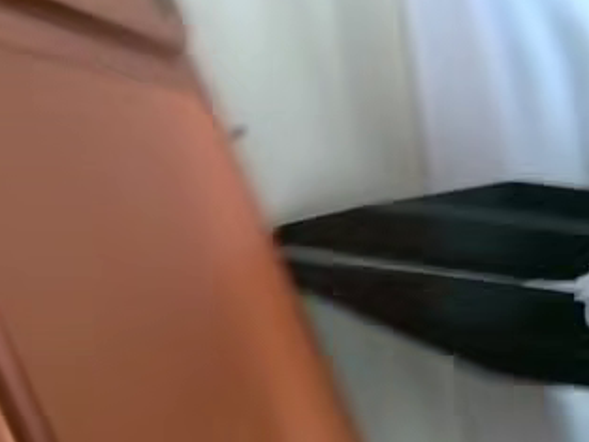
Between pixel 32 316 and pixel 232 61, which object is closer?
pixel 32 316

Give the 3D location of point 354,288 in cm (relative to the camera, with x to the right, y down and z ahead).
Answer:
(1.0, 1.1, 12.5)

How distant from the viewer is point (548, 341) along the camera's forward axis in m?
0.120

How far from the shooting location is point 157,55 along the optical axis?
112 millimetres

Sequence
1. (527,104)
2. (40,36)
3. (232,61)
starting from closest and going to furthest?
(40,36)
(232,61)
(527,104)

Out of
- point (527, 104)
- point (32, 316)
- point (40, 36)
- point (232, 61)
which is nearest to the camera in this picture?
point (32, 316)

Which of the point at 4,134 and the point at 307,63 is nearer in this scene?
the point at 4,134

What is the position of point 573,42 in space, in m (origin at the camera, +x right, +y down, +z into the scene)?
(0.089, -0.057, 0.235)

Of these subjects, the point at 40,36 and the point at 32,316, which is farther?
the point at 40,36

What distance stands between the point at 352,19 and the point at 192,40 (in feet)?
0.156

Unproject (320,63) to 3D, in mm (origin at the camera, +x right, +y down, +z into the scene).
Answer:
(6, -34, 164)

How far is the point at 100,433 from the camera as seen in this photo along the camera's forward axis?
6.3cm

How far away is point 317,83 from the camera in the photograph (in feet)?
0.528

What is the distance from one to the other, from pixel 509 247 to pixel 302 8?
0.074 metres

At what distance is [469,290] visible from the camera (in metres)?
0.121

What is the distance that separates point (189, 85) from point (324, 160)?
0.146 ft

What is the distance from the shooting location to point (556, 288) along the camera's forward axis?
12.1cm

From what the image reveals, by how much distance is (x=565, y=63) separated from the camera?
0.228m

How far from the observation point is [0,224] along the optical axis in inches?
2.46

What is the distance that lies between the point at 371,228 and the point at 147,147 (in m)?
0.044

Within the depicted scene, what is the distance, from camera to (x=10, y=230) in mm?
64

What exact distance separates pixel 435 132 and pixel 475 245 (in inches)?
2.29
